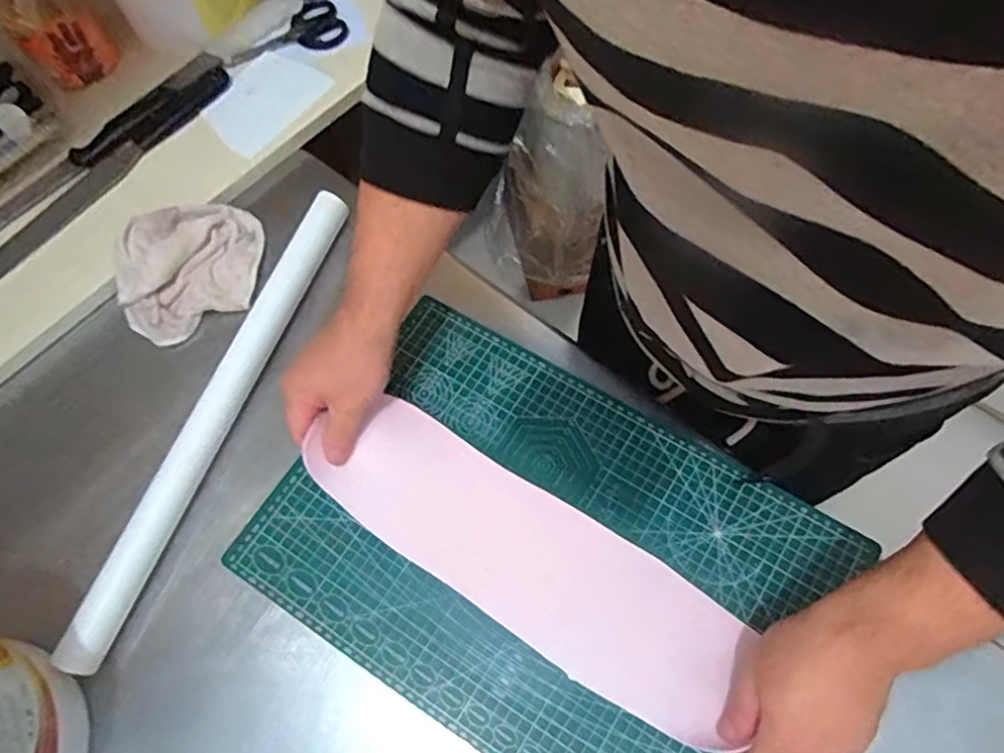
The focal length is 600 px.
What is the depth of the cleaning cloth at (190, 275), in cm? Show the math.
Edge pixels: (115, 266), (261, 266)
True span ≈ 13.8 cm
Apparent span = 261 - 115 = 146 px
Distance from the camera = focal length × true span / apparent span = 600 × 13.8 / 146 = 56.7 cm
